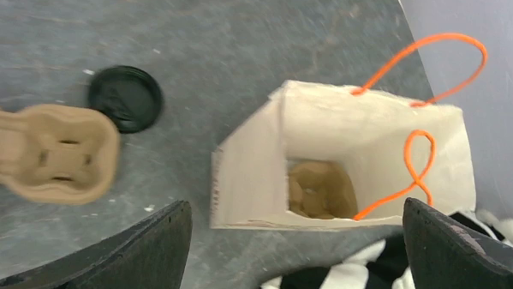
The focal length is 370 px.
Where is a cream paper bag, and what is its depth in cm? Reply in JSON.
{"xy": [318, 123], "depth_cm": 43.6}
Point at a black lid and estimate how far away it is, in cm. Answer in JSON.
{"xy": [124, 91], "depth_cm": 49.6}
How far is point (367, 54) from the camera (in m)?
0.737
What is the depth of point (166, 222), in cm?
12.1
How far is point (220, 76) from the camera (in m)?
0.583
